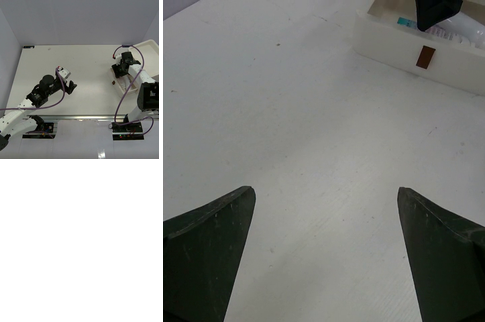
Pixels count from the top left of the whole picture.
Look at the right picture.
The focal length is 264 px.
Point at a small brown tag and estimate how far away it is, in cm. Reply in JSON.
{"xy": [427, 58], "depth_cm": 42.8}
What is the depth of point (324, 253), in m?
0.350
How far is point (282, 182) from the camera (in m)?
0.390
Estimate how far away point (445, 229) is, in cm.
8.5
